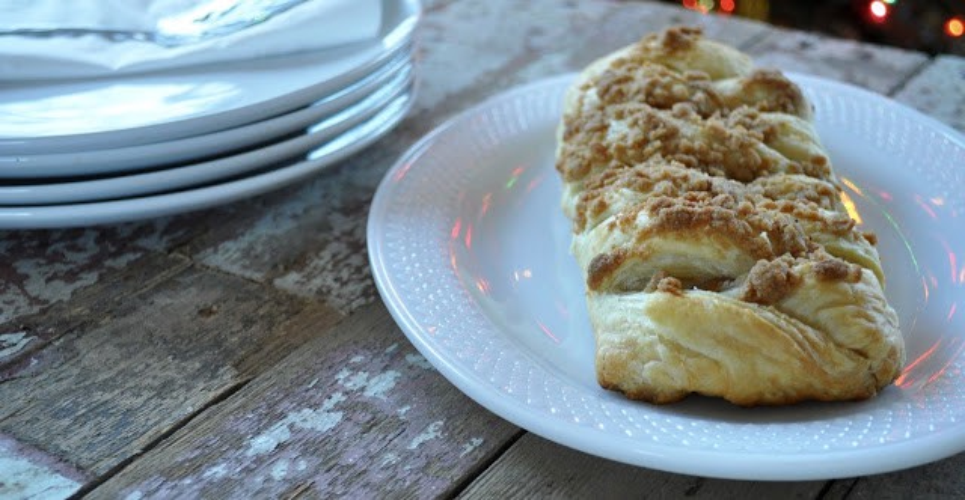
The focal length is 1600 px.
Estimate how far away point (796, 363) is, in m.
0.522
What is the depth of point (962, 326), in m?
0.583
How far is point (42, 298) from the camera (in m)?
0.621
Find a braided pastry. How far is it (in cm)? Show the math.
Position in the image: (716, 232)
Edges: (611, 54), (816, 398)
Size in pixels = √((816 - 611)² + (398 - 54)²) = 400 px
Actual size ≈ 14.0 cm
Distance from the camera = focal length · actual size / size in pixels = 1600 · 14.0 / 400 = 56.0 cm
